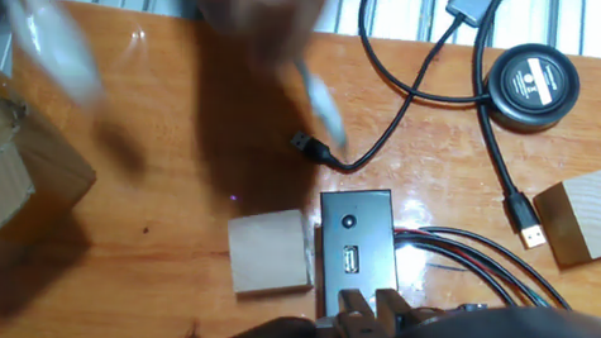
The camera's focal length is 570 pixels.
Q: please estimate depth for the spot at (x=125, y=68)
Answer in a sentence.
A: I'd say 45.6 centimetres.
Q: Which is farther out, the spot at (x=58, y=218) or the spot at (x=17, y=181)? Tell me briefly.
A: The spot at (x=58, y=218).
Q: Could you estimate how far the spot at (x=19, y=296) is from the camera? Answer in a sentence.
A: It's about 40.5 centimetres away.
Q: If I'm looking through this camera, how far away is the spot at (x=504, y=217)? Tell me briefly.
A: Maybe 42.5 centimetres.
